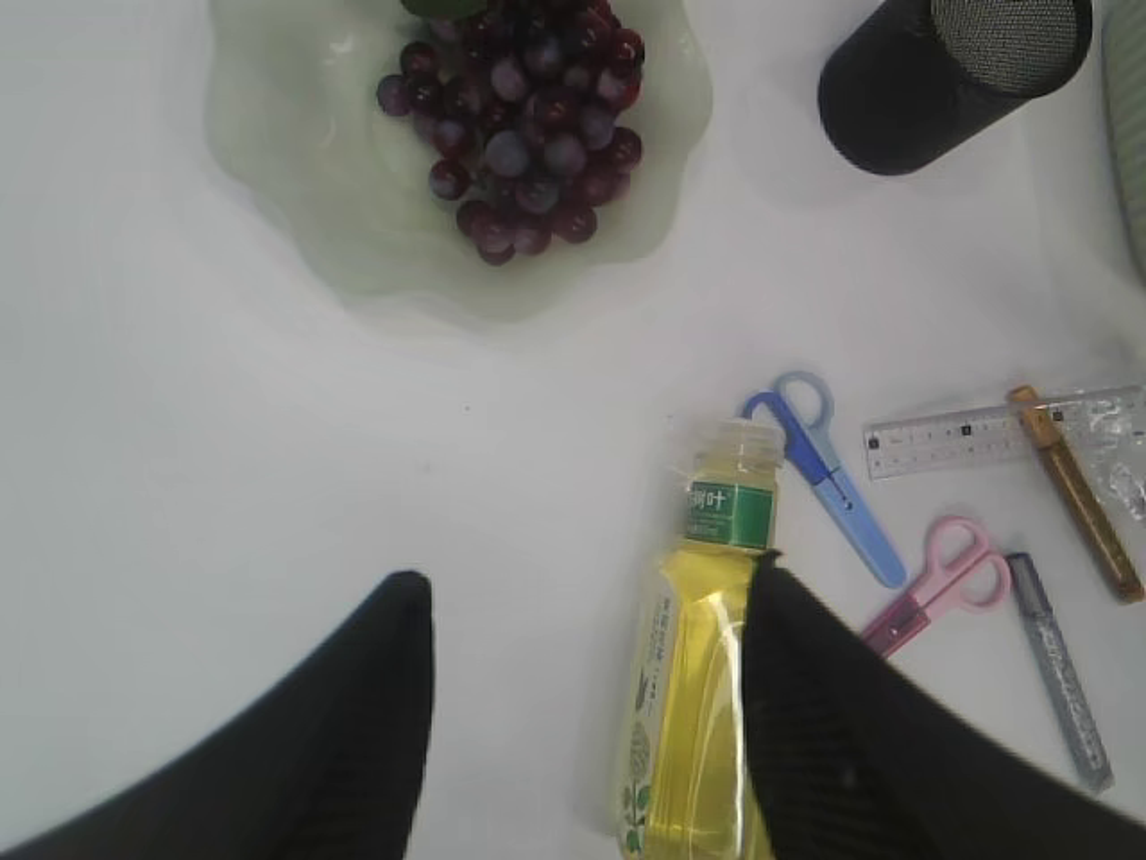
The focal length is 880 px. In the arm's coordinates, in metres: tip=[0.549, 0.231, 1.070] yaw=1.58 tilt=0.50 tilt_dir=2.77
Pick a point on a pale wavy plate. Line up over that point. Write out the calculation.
Pale wavy plate: at (335, 169)
Going straight down, the gripper lands at: (453, 525)
Gap right in the image ≈ -0.058 m
Gap up in the image ≈ 0.169 m
Image right, in the arm's axes = (cos(yaw), sin(yaw)) = (cos(1.58), sin(1.58)) = (-0.009, 1.000)
Image up, in the arm's axes = (-sin(yaw), cos(yaw)) = (-1.000, -0.009)
Move = gap right × image right + gap up × image up = -0.058 × (-0.009, 1.000) + 0.169 × (-1.000, -0.009) = (-0.168, -0.060) m
Goal = tip + move = (0.549, 0.231) + (-0.168, -0.060) = (0.381, 0.171) m
Length of the move = √((-0.168)² + (-0.060)²) = 0.178 m
Lined up already (within 0.02 m)? 0.178 ≥ 0.02, so no
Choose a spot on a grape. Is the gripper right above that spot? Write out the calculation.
Grape: at (391, 88)
Going straight down, the gripper lands at: (453, 525)
Gap right in the image ≈ -0.033 m
Gap up in the image ≈ 0.204 m
Image right, in the arm's axes = (cos(yaw), sin(yaw)) = (cos(1.58), sin(1.58)) = (-0.009, 1.000)
Image up, in the arm's axes = (-sin(yaw), cos(yaw)) = (-1.000, -0.009)
Move = gap right × image right + gap up × image up = -0.033 × (-0.009, 1.000) + 0.204 × (-1.000, -0.009) = (-0.204, -0.035) m
Goal = tip + move = (0.549, 0.231) + (-0.204, -0.035) = (0.345, 0.196) m
Length of the move = √((-0.204)² + (-0.035)²) = 0.207 m
Lined up (within 0.02 m)? 0.207 ≥ 0.02, so no
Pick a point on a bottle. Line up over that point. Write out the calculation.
Bottle: at (686, 801)
Going straight down, the gripper lands at: (453, 525)
Gap right in the image ≈ 0.097 m
Gap up in the image ≈ -0.113 m
Image right, in the arm's axes = (cos(yaw), sin(yaw)) = (cos(1.58), sin(1.58)) = (-0.009, 1.000)
Image up, in the arm's axes = (-sin(yaw), cos(yaw)) = (-1.000, -0.009)
Move = gap right × image right + gap up × image up = 0.097 × (-0.009, 1.000) + (-0.113) × (-1.000, -0.009) = (0.112, 0.098) m
Goal = tip + move = (0.549, 0.231) + (0.112, 0.098) = (0.661, 0.329) m
Length of the move = √(0.112² + 0.098²) = 0.149 m
Lined up already (within 0.02 m)? 0.149 ≥ 0.02, so no
